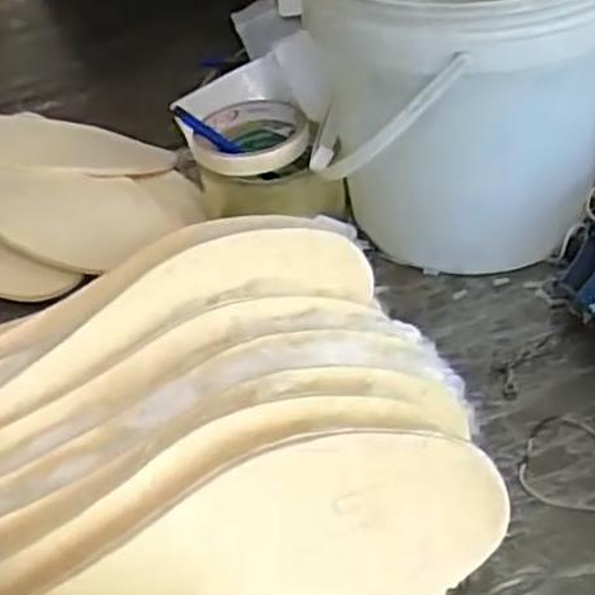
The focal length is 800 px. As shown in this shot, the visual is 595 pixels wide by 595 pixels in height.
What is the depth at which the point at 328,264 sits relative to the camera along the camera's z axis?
1.566 ft

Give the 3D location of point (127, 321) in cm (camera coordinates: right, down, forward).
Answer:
(-9.5, 1.4, 45.4)

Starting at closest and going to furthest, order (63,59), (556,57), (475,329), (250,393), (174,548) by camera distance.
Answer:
1. (174,548)
2. (250,393)
3. (556,57)
4. (475,329)
5. (63,59)

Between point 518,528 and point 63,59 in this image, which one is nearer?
point 518,528

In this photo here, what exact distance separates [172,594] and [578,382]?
0.885 ft

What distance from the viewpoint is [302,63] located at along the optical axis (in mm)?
614

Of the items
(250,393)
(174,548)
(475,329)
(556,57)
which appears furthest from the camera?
(475,329)

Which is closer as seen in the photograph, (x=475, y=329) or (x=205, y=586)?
(x=205, y=586)

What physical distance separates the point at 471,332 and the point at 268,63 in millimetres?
276

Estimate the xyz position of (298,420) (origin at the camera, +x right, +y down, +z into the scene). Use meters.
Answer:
(0.000, 0.058, 0.383)

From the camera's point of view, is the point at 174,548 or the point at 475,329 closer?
the point at 174,548

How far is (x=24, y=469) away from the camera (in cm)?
40.3

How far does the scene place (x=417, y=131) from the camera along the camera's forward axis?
1.627ft

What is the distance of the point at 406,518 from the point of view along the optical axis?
1.202 feet

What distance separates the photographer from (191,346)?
17.37 inches

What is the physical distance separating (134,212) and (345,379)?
28.0 cm

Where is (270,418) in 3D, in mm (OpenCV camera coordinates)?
(-13, 57, 383)

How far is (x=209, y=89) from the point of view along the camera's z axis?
2.189ft

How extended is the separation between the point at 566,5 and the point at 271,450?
27.8 centimetres

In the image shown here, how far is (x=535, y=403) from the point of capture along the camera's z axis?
18.59 inches

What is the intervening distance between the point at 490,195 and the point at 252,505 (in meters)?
0.267

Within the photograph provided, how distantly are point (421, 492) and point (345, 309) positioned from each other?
0.123 m

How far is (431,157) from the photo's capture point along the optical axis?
51.0 centimetres
